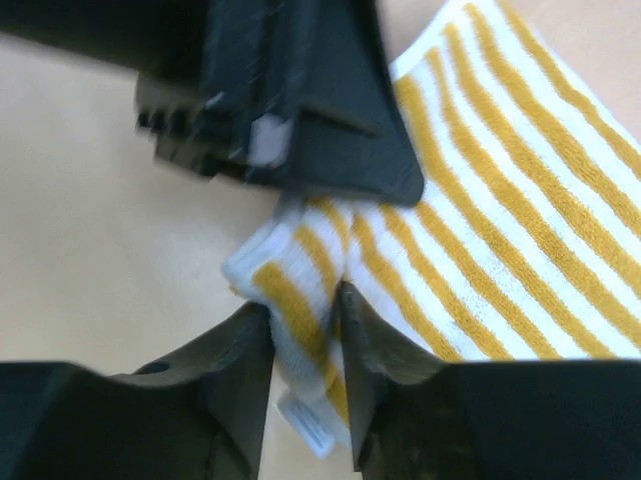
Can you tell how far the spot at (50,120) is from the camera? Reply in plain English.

Estimated at 7.8 in.

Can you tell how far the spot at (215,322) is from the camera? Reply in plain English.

Estimated at 7.5 in.

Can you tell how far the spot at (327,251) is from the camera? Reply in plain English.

Estimated at 5.7 in.

